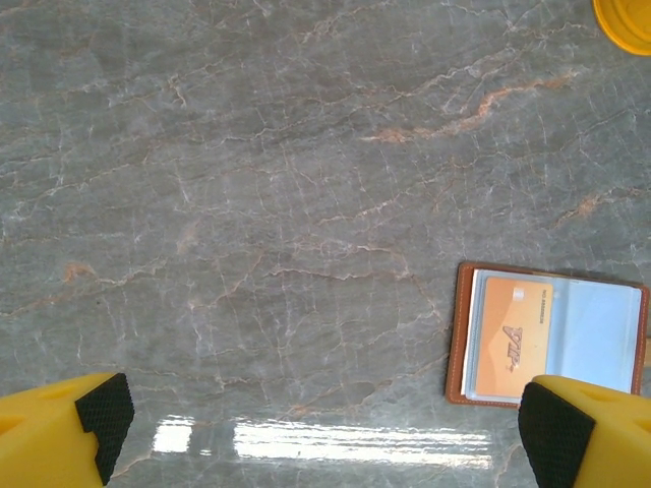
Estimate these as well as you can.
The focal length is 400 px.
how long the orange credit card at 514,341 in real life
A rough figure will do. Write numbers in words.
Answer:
Three inches.
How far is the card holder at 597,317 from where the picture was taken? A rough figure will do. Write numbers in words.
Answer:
Twelve inches.
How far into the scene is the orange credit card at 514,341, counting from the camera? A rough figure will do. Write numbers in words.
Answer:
Twelve inches.
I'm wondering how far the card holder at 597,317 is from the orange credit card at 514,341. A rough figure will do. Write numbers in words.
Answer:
Three inches.
